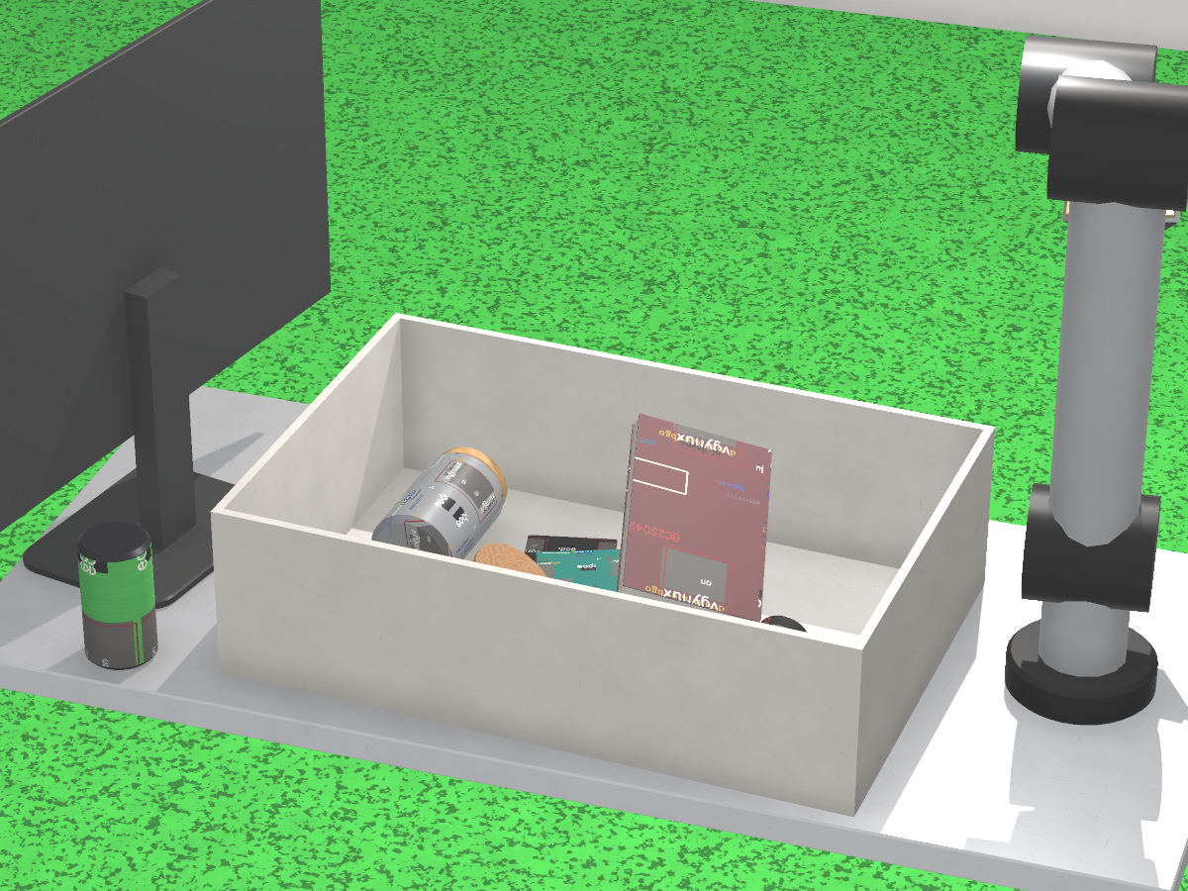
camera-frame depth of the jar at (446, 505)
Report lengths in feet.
Looks like 11.2 feet.

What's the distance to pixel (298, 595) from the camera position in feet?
Depth: 10.7 feet.

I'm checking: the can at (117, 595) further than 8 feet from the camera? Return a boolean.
True

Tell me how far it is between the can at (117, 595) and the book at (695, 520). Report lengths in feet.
About 1.7 feet, straight-line.

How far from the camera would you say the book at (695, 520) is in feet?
It's about 10.9 feet away.

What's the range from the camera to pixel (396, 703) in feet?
10.7 feet or so.

